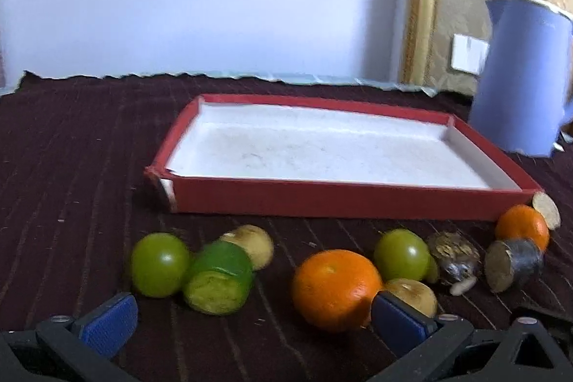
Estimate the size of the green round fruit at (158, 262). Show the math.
True size ≈ 3.4 cm
Endpoints: (147, 296), (169, 234)
Size in the image = √((169 − 147)² + (296 − 234)²) = 66 px
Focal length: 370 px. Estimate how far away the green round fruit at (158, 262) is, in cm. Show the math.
Depth = focal length × true size ÷ size in the image = 370 × 3.4 ÷ 66 = 19.1 cm
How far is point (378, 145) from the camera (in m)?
0.376
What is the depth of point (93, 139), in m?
0.366
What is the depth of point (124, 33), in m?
0.885
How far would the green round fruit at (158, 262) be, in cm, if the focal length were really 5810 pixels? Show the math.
Depth = focal length × true size ÷ size in the image = 5810 × 3.4 ÷ 66 = 299.3 cm
